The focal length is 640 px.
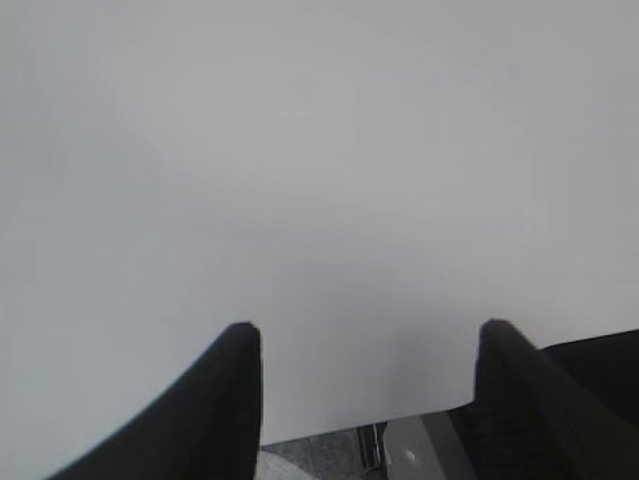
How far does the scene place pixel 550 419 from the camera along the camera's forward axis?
84 mm

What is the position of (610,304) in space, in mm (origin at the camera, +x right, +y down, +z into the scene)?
(165, 37, 360)

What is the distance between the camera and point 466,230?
1.175ft

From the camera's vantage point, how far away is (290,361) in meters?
0.37

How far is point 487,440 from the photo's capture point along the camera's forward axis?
111mm

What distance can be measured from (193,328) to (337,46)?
0.17 metres

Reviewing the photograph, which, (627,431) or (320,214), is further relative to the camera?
(320,214)

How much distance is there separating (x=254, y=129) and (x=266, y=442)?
174 mm

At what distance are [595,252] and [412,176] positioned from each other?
112 millimetres

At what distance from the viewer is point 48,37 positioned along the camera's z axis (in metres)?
0.35

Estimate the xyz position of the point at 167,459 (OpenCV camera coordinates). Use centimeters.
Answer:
(-1.7, 2.5, 7.8)

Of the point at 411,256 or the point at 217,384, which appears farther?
the point at 411,256

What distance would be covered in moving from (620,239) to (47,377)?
32.6 cm

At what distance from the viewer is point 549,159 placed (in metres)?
0.35

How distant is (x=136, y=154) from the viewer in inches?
14.08

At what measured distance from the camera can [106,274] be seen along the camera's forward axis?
36.3 cm

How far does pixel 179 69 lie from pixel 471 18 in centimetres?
16.4

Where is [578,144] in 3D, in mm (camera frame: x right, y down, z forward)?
(145, -54, 352)

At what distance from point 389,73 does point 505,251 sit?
0.391ft

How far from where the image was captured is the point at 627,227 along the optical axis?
356 millimetres

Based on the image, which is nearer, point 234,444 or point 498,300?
point 234,444
